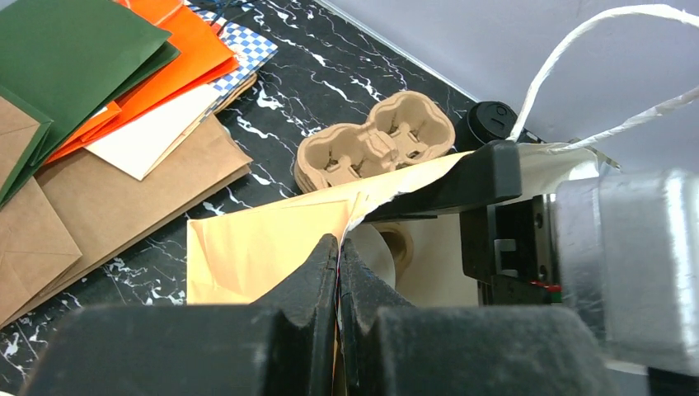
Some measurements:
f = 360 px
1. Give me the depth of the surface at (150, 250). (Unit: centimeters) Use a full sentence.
The distance between the lens and the surface at (150, 250) is 41.1cm.
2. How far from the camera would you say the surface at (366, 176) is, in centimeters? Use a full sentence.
The z-distance from the camera to the surface at (366, 176) is 46.9cm.
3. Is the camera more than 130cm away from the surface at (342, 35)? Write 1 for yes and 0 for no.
0
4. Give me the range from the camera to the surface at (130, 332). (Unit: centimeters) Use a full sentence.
Relative to the camera, the surface at (130, 332) sits at a depth of 3.2cm.
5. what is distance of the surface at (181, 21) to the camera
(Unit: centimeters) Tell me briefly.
The surface at (181, 21) lies at roughly 47.6cm from the camera.
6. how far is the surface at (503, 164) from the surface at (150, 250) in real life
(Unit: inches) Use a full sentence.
The real-world distance between the surface at (150, 250) and the surface at (503, 164) is approximately 15.9in.
